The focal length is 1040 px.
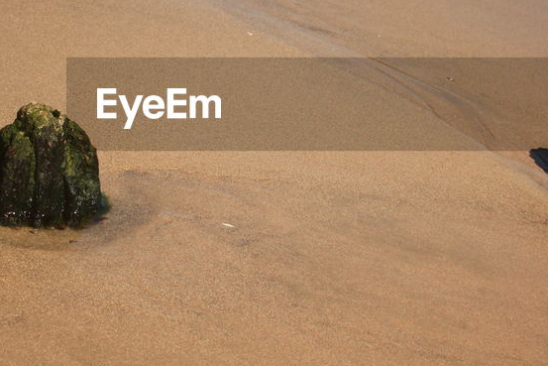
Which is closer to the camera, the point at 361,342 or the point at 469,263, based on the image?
the point at 361,342

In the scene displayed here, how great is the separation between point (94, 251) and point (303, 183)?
1121mm

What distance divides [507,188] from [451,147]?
0.39 meters

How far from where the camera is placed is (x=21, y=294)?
3304mm

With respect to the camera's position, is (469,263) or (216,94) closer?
(469,263)

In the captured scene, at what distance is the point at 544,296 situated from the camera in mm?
4056

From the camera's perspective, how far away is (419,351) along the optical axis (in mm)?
3520

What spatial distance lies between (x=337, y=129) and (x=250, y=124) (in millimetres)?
428

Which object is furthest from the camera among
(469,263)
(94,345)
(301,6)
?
(301,6)

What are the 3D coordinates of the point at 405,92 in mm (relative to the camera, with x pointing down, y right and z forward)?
(-478, 696, 5504)

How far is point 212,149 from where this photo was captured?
14.9 feet

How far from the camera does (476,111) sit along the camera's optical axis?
5.56m

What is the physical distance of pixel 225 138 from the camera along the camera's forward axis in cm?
466

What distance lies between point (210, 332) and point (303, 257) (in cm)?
66

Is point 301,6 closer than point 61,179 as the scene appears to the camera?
No

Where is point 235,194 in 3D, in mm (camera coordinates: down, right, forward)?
(47, -157, 4236)

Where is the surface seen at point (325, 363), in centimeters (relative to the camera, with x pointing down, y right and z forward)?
(57, 16, 335)

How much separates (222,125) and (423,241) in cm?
111

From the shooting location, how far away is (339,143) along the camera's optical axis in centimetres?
484

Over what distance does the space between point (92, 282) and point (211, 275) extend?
43 centimetres

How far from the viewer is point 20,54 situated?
15.8 ft

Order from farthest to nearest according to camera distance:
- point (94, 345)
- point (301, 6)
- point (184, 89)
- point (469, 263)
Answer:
1. point (301, 6)
2. point (184, 89)
3. point (469, 263)
4. point (94, 345)

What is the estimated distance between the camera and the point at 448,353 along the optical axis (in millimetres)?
3548
